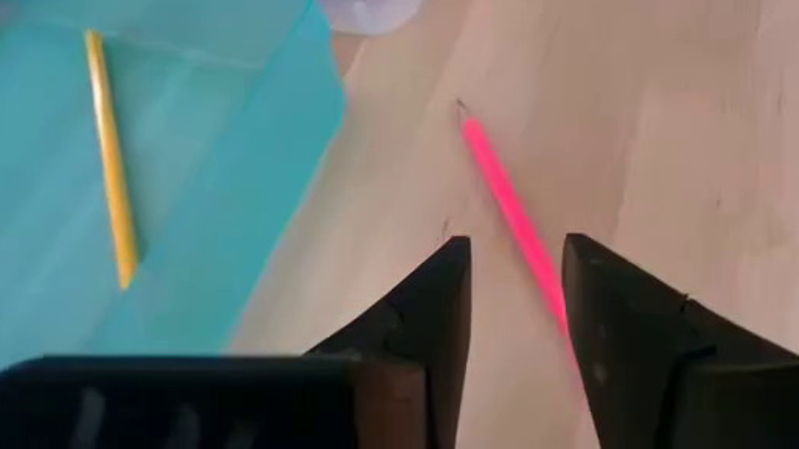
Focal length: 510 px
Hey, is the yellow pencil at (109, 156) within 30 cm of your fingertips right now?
Yes

